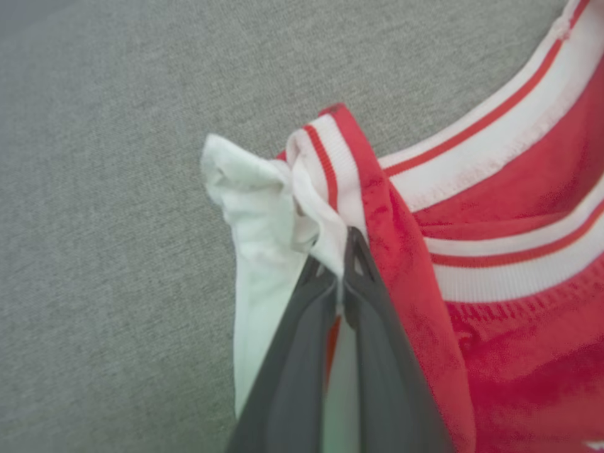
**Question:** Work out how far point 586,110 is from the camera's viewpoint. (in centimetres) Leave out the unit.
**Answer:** 9.5

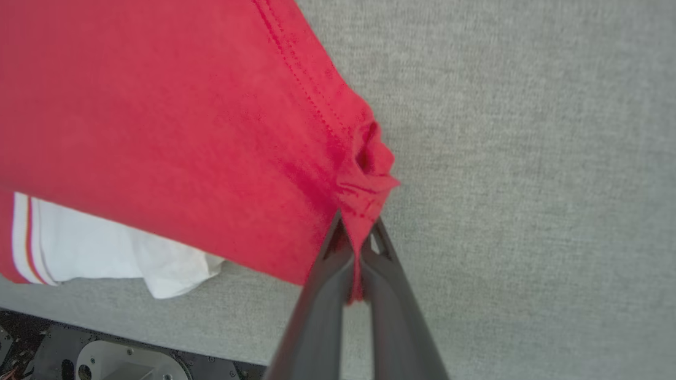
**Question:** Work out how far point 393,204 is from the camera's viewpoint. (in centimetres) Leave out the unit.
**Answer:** 13.1

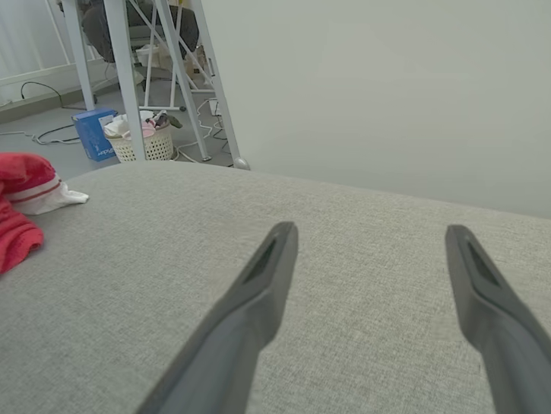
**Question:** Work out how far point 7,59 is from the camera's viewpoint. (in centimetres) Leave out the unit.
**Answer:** 285.8

